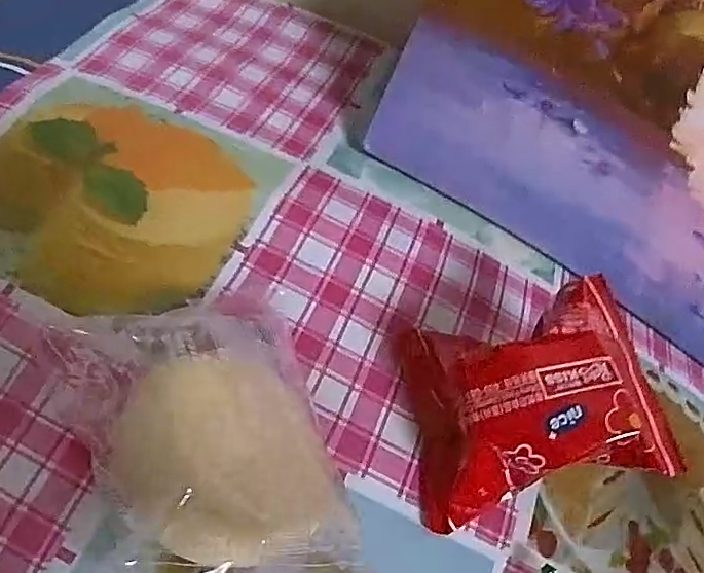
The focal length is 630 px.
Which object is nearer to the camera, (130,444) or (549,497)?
(130,444)

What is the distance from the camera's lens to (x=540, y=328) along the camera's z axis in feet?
0.642

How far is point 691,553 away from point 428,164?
19.6 cm

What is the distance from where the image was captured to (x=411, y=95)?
26.4 centimetres

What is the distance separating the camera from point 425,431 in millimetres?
200

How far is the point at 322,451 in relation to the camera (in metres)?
0.161

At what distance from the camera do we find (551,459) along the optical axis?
0.168m

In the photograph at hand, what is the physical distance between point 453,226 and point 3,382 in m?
0.189

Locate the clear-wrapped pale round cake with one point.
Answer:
(214, 463)

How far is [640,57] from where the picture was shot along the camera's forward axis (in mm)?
229

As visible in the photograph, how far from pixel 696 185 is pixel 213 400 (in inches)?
8.80

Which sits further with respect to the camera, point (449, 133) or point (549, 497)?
point (449, 133)

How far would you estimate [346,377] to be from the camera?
0.206 metres

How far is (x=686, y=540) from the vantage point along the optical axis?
21.5 centimetres

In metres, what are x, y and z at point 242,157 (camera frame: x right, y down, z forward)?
(-0.044, -0.054, 0.256)

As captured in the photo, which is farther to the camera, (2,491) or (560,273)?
(560,273)

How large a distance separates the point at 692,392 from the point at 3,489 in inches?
11.23

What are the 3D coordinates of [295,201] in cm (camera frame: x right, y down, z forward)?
(-2.2, -3.4, 24.9)
